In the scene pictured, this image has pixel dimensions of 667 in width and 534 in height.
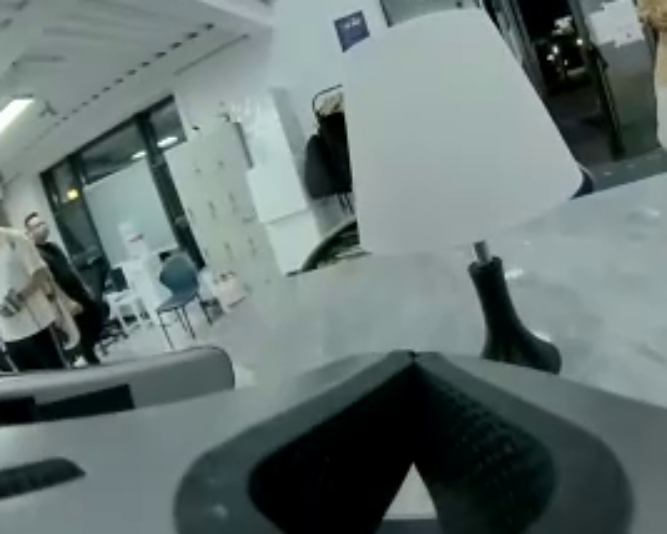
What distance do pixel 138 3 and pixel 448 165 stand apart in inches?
117.84

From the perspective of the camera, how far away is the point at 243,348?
0.736 meters

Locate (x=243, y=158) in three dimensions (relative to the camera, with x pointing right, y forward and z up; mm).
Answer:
(-857, 3425, 973)

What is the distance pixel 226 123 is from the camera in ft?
11.021

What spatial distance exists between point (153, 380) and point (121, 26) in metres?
3.615

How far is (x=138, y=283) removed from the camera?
4653 millimetres

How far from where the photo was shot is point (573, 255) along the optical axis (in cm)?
53.7

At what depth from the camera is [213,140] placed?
11.315ft

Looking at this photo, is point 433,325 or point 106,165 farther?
point 106,165

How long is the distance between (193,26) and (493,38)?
156.24 inches

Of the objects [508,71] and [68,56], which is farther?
[68,56]

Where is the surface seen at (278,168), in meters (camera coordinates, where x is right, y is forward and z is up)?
(-0.509, 3.329, 0.861)

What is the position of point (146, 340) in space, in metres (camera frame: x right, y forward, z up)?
(-2.161, 4.413, -0.903)

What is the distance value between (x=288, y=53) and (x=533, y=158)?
3.632m

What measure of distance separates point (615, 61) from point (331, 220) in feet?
10.121

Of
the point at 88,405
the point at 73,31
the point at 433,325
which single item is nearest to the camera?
the point at 88,405

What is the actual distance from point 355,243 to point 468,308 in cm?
206.9

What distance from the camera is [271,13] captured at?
3.168m

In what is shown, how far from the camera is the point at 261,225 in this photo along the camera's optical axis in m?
3.599

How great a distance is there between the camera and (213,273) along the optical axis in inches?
158.71

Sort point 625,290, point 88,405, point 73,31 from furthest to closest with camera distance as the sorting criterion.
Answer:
1. point 73,31
2. point 625,290
3. point 88,405

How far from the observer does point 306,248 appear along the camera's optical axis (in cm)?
348.6

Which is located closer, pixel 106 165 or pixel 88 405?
pixel 88 405
